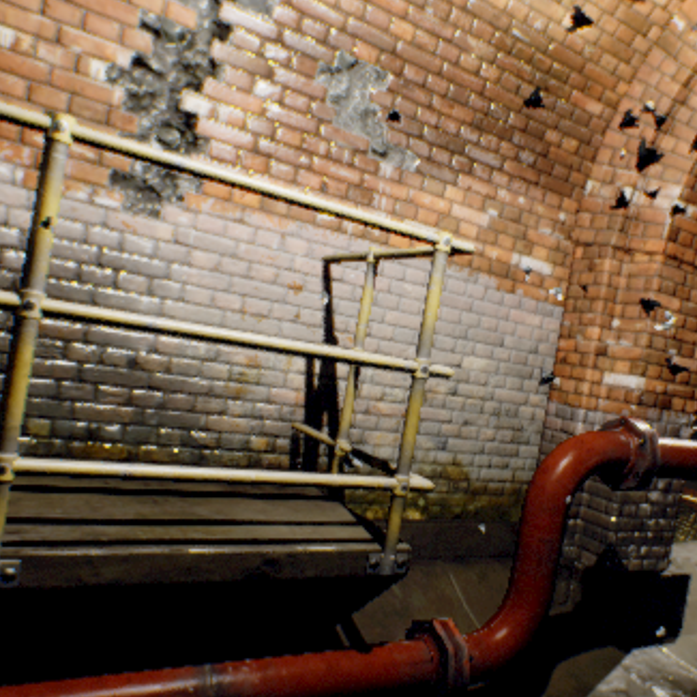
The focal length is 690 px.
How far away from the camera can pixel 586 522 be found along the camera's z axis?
174 inches

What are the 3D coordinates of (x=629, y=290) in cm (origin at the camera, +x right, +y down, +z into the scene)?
(191, -39, 439)

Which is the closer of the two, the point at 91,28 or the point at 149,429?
the point at 91,28

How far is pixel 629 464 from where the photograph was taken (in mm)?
3251

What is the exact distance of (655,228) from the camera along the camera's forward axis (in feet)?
13.9

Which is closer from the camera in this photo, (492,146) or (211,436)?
(211,436)

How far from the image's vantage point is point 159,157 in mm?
2197

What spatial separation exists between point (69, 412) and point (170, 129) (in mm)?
1446

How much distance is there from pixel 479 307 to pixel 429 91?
4.47 feet

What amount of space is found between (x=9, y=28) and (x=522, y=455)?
3.72 metres

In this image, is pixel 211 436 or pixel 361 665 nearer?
pixel 361 665

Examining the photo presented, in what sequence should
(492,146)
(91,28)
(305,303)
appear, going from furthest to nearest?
(492,146) > (305,303) > (91,28)

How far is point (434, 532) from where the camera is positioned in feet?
14.2

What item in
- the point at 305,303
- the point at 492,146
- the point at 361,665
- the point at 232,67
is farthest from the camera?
the point at 492,146

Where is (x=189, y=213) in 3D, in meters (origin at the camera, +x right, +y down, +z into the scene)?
(-0.76, -0.67, 3.64)

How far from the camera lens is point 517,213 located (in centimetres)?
448

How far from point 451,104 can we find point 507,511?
8.98 ft

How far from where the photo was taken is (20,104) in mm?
3296

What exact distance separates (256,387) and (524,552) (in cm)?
169

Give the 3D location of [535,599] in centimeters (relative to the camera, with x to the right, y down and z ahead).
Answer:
(88, 117, 307)

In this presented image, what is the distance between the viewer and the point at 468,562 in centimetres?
438

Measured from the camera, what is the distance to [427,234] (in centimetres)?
262

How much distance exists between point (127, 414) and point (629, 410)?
117 inches
